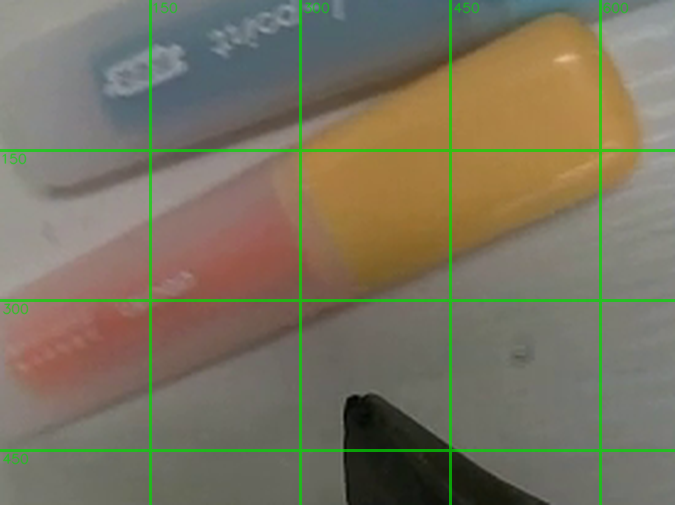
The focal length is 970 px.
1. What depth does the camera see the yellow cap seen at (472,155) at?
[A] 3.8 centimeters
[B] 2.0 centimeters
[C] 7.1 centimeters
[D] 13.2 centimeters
D
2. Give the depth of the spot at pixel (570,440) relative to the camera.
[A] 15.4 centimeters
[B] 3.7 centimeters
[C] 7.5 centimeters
A
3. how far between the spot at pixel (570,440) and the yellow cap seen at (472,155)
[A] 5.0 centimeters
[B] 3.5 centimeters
A
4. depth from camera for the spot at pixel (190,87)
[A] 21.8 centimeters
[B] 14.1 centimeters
B
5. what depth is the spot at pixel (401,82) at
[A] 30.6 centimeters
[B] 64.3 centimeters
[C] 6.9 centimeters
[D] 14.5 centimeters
D
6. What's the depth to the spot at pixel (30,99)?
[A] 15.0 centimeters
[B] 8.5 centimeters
A
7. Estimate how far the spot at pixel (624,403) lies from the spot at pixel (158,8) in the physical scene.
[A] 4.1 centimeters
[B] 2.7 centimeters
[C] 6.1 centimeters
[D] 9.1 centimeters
D
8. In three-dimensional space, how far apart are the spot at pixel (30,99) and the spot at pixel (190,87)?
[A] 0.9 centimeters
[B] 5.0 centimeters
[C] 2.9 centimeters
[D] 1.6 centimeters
C
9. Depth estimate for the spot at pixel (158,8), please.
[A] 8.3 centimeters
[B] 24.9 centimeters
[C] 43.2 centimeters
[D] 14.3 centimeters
D
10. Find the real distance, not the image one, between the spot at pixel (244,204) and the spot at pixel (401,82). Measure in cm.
2.9 centimeters.
